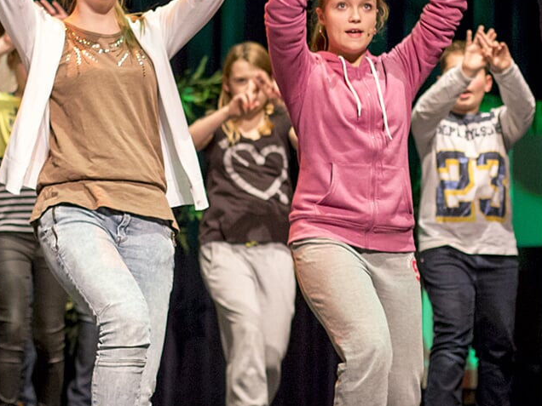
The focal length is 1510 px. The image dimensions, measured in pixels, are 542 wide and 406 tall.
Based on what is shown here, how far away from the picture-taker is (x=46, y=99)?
12.6 ft

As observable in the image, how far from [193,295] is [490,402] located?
7.53 feet

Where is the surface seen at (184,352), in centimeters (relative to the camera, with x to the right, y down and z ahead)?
(-44, 77, 776)

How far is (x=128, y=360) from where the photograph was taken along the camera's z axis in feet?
12.2

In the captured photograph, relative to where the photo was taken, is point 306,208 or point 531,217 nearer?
point 306,208

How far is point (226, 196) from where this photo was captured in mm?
5699

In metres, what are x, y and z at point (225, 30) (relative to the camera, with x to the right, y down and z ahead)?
(-0.24, -0.91, 7.92)

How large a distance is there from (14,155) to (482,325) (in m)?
2.62

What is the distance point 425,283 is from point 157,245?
221cm

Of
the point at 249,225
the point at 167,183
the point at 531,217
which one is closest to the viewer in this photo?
the point at 167,183

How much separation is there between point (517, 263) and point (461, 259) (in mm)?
332

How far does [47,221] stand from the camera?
381 centimetres

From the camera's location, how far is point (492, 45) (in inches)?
177

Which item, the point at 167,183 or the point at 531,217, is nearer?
the point at 167,183

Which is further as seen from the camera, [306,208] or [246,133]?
[246,133]

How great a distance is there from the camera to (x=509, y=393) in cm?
587

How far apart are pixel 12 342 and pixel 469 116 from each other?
1978 mm

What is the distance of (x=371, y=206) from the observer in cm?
400

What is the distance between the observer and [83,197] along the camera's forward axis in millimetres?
3776

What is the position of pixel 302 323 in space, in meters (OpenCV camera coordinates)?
(0.16, 0.62, 7.82)

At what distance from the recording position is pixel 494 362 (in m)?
5.90

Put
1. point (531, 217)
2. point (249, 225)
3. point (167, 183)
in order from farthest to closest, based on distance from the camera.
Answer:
1. point (531, 217)
2. point (249, 225)
3. point (167, 183)

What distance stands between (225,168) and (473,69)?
151 centimetres
